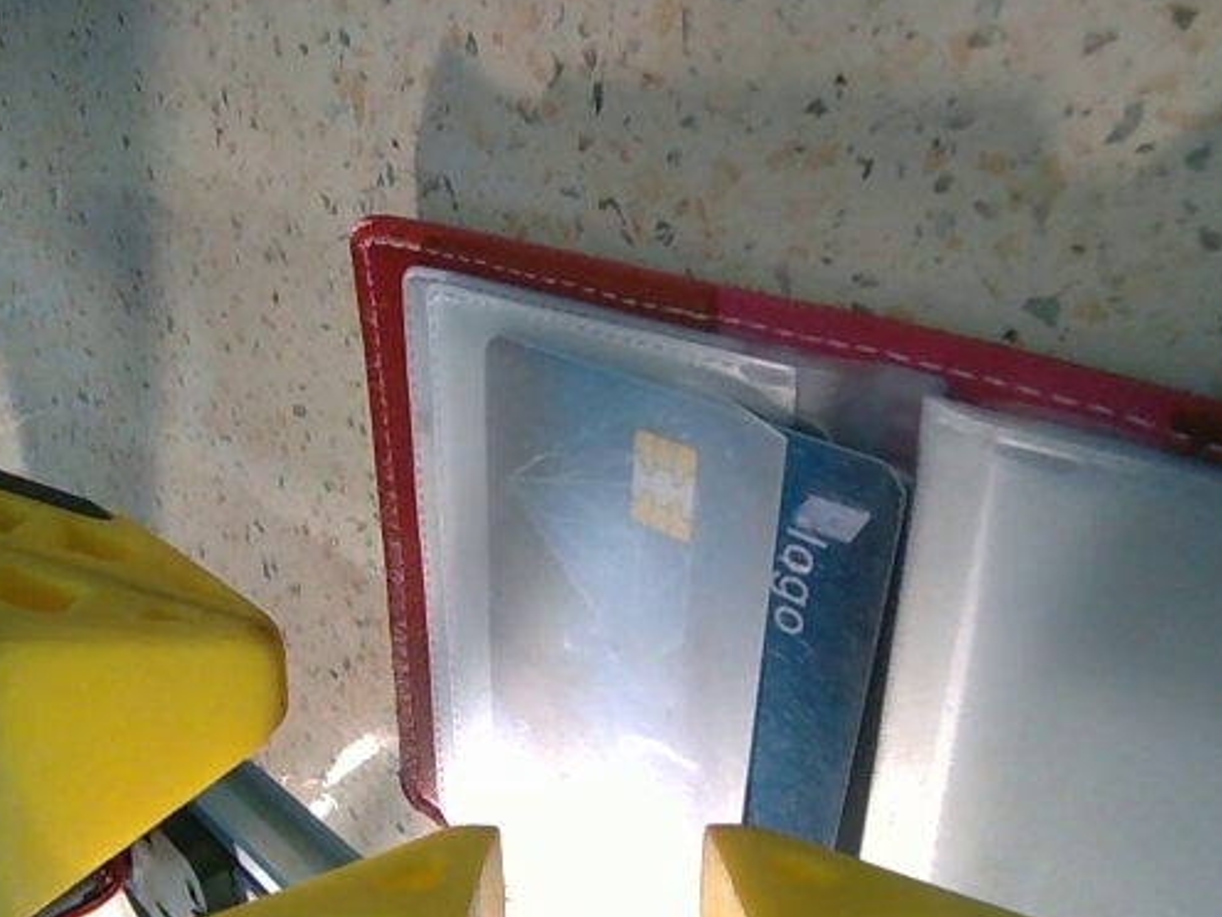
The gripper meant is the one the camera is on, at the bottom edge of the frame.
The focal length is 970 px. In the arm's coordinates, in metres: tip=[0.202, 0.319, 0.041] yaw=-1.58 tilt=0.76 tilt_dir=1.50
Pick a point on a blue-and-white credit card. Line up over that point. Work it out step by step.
Blue-and-white credit card: pixel (831, 629)
Going straight down, the gripper lands at: (756, 750)
Offset right in the picture ≈ 0.008 m
Offset up in the picture ≈ 0.019 m
Picture right, in the arm's axes = (cos(yaw), sin(yaw)) = (cos(-1.58), sin(-1.58)) = (-0.009, -1.000)
Picture up, in the arm's axes = (-sin(yaw), cos(yaw)) = (1.000, -0.009)
Move = offset right × picture right + offset up × picture up = 0.008 × (-0.009, -1.000) + 0.019 × (1.000, -0.009) = (0.019, -0.008) m
New position = tip + move = (0.202, 0.319) + (0.019, -0.008) = (0.221, 0.311) m
Length of the move = √(0.019² + (-0.008)²) = 0.021 m
Lined up already (within 0.02 m)? 0.021 ≥ 0.02, so no
